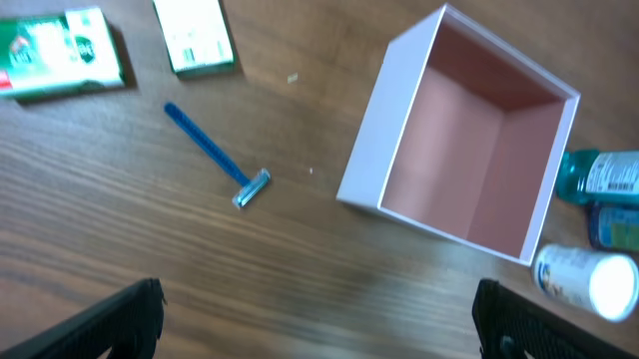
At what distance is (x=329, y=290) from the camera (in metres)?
0.353

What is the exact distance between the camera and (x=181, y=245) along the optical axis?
30.4 cm

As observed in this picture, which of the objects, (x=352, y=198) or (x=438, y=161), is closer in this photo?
(x=352, y=198)

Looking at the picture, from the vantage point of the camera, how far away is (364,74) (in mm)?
361

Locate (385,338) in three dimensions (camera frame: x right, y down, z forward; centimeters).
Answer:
(7.7, 18.5, 37.7)

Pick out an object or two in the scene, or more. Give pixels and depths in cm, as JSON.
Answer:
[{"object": "green carton", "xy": [60, 53], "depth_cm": 24.9}, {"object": "white carton", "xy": [195, 36], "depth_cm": 28.0}, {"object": "razor", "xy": [215, 158], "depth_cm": 30.8}]

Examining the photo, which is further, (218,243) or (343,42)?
(343,42)

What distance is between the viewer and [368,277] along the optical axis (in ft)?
1.208

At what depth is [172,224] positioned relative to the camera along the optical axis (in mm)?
301

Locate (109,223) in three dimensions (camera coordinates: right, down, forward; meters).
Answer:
(-0.187, 0.038, 0.285)

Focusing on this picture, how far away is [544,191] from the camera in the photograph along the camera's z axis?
0.337 m

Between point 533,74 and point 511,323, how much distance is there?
33.8cm

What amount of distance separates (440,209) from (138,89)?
0.350 meters

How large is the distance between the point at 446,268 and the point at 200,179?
30.8cm

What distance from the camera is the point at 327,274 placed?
1.155 feet

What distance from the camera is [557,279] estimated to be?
0.416 m

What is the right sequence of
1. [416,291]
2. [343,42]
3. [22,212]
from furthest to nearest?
[416,291] > [343,42] > [22,212]

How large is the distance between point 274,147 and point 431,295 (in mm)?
262
